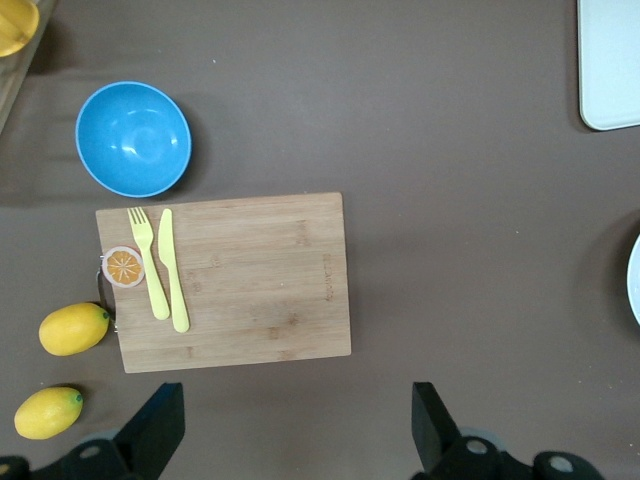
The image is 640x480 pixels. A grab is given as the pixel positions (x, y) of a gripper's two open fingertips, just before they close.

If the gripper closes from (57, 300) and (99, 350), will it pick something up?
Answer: Yes

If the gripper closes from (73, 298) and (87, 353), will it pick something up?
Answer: Yes

